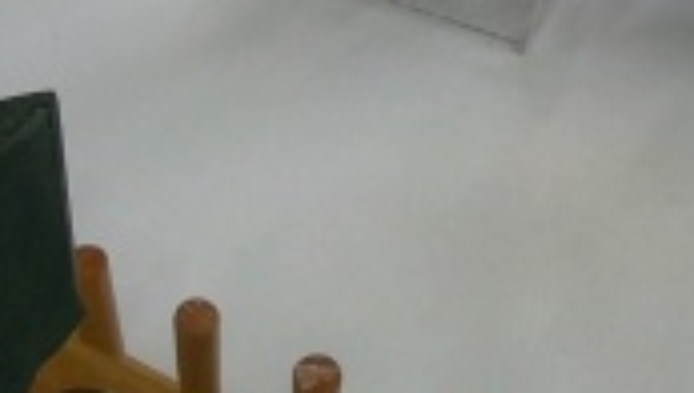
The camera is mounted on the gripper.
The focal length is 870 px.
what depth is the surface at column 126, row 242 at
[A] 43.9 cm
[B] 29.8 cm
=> [B] 29.8 cm
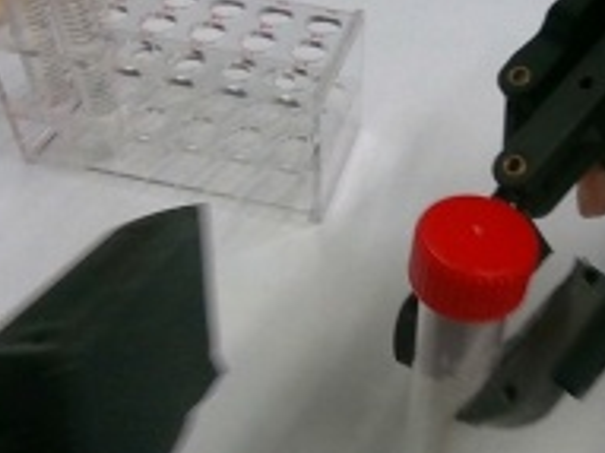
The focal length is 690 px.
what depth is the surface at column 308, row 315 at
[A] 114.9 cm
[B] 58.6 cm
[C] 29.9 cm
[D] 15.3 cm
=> [C] 29.9 cm
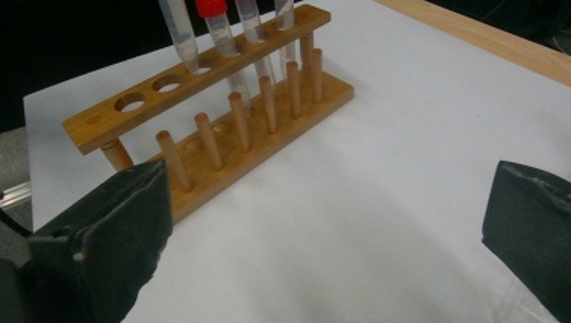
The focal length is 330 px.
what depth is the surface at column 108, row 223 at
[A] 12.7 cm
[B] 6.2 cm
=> [B] 6.2 cm
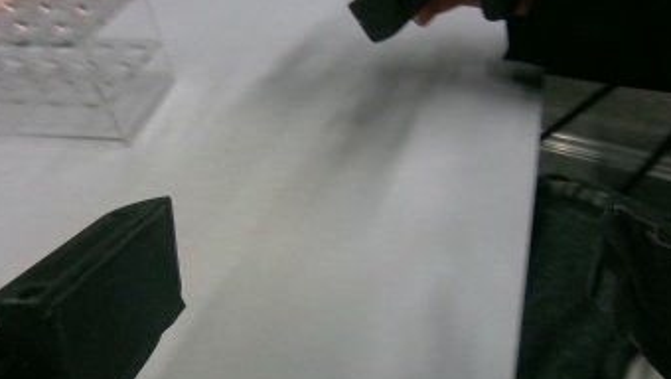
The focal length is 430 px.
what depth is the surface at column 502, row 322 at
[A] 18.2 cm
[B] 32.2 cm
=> [A] 18.2 cm
